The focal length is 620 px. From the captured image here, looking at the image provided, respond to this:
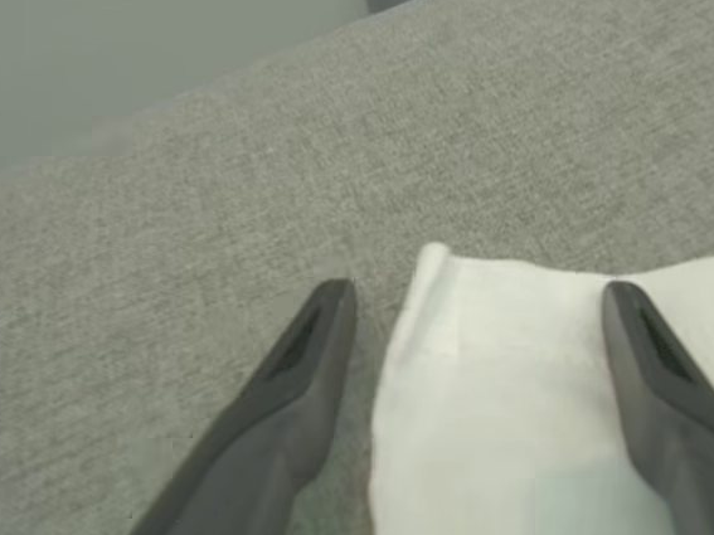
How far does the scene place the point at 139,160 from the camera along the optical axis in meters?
0.14

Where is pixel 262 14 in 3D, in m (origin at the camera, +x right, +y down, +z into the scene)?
(-0.063, -0.173, 0.431)

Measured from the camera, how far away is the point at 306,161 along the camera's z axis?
124mm

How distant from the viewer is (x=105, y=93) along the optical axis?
45.1 cm

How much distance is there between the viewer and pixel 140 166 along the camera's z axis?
13.3 cm

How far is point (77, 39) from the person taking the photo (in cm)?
41.3

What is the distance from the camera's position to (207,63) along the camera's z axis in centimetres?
45.2

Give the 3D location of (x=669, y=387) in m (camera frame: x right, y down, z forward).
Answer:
(0.041, 0.016, 0.075)

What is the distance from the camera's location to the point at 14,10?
0.39 metres

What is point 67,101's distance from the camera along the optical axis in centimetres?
44.9

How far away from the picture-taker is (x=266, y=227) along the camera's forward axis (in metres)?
0.12
